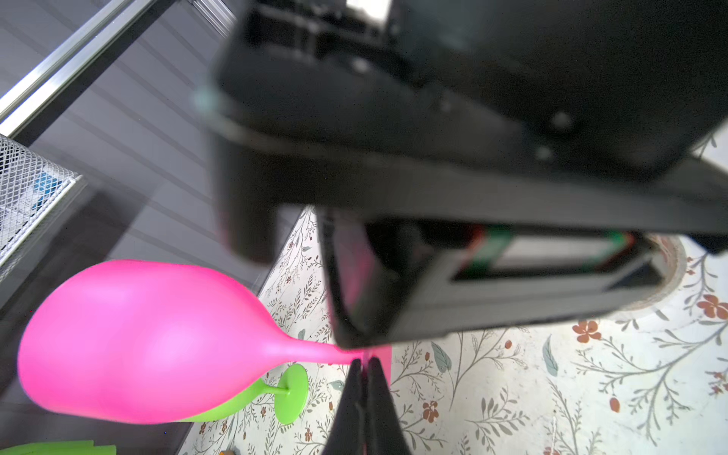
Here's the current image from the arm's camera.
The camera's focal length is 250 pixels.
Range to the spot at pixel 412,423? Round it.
It's 27 cm away.
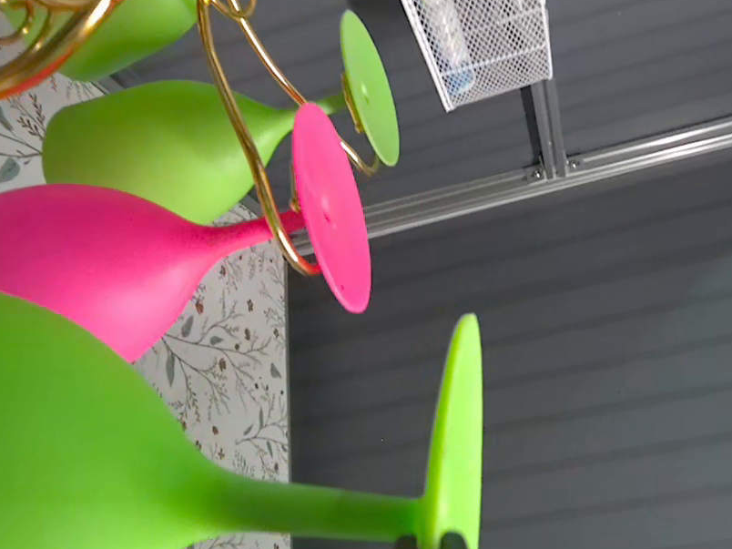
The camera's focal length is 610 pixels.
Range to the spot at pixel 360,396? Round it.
It's 97 cm away.
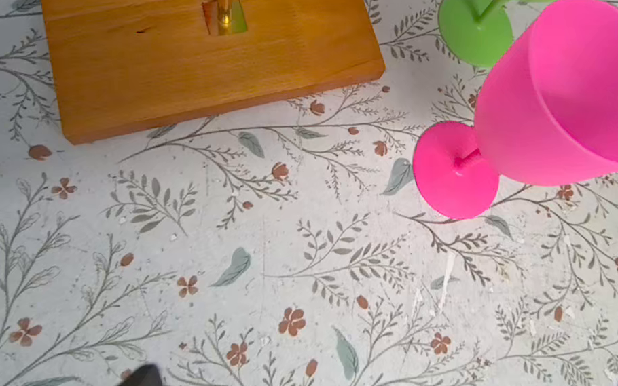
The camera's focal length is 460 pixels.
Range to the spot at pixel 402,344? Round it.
It's 32 cm away.
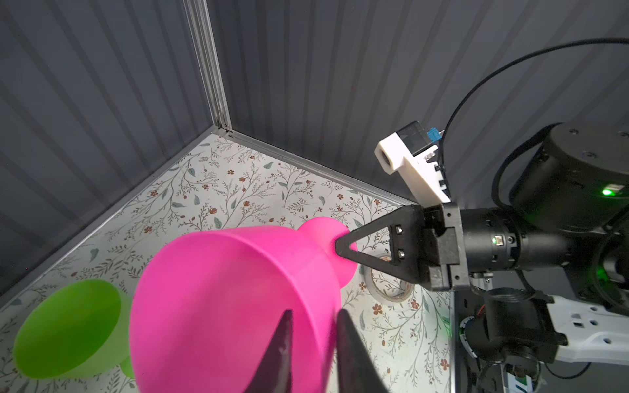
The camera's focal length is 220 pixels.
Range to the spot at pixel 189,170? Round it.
It's 57 cm away.
